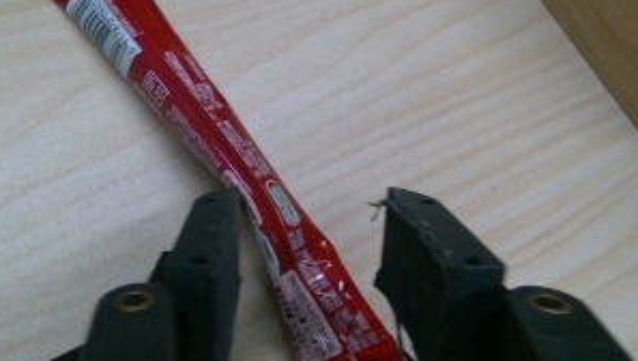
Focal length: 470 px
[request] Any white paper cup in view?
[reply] No
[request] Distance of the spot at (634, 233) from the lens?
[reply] 17.0 centimeters
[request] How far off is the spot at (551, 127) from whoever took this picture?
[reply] 18.0 centimeters
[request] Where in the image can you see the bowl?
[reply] No bowl visible
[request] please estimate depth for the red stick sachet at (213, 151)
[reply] 12.2 centimeters
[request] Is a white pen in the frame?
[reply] No
